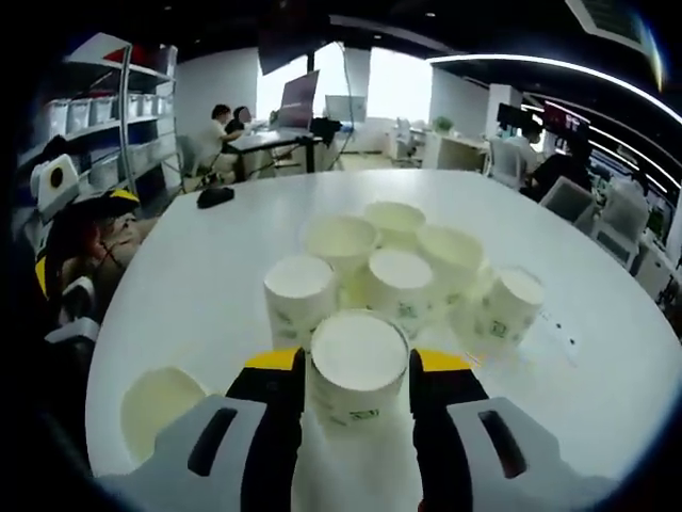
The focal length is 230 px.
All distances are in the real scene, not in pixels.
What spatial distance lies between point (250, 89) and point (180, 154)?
2.005 m

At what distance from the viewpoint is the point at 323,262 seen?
0.178 meters

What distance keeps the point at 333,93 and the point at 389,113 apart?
1.346m

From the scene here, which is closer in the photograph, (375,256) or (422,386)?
(422,386)

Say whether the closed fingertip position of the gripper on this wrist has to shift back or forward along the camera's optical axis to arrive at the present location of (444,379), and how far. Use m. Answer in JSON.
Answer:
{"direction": "back", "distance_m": 0.051}

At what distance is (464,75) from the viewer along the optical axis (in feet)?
13.160

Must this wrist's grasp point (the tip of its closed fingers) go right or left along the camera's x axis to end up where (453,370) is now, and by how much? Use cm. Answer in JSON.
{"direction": "right", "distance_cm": 3.2}

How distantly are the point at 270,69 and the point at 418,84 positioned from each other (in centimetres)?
496.6

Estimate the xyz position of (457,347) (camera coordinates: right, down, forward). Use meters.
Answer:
(0.106, 0.102, 0.200)

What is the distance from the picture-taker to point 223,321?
0.211 meters

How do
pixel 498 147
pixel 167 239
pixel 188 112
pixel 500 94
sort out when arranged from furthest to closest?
1. pixel 500 94
2. pixel 188 112
3. pixel 498 147
4. pixel 167 239

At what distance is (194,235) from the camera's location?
352 millimetres

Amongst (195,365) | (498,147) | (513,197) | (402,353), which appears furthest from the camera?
(498,147)

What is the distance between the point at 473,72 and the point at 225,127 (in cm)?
555.7

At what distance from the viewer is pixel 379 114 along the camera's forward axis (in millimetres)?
4348

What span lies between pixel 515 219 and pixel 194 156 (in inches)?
128.74

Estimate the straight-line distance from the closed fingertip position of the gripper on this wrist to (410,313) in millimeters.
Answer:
47

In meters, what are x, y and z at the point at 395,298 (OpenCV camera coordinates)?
(0.029, 0.035, 0.156)

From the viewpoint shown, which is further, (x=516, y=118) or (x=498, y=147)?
(x=516, y=118)

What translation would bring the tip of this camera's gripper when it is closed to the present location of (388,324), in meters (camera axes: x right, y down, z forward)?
(0.009, -0.010, 0.001)

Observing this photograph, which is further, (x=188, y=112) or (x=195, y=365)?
(x=188, y=112)

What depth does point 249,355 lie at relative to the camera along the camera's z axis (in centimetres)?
18.2

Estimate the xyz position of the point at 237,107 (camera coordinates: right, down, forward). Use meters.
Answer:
(-2.271, -2.718, 3.291)

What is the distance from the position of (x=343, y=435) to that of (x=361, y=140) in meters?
5.095

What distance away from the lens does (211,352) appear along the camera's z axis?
175mm

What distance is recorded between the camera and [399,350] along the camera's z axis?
0.368ft

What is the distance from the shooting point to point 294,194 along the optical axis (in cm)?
52.7
